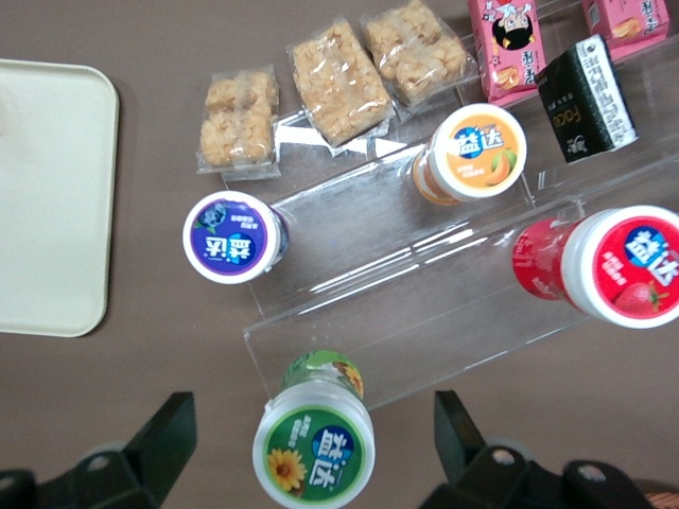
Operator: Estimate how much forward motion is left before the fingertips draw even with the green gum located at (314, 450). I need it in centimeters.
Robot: about 1.8cm
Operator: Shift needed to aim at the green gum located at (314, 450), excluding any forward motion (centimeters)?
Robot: 0.3cm left, then 3.5cm down
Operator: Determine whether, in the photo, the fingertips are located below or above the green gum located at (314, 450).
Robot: above
